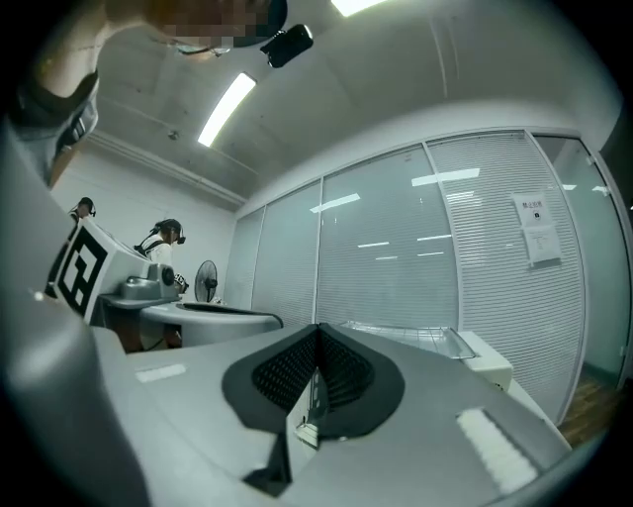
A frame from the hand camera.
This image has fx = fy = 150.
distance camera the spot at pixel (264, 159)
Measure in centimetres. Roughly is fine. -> Close to 253 centimetres.
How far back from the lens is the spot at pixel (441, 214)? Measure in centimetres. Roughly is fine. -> 82 centimetres or so.
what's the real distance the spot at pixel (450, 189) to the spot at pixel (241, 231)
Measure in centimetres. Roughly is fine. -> Around 292 centimetres, point to point.
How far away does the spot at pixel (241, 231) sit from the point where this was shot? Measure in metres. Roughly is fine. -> Approximately 2.56 metres.
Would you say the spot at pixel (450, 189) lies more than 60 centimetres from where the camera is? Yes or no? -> yes
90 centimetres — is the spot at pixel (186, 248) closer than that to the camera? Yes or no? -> no
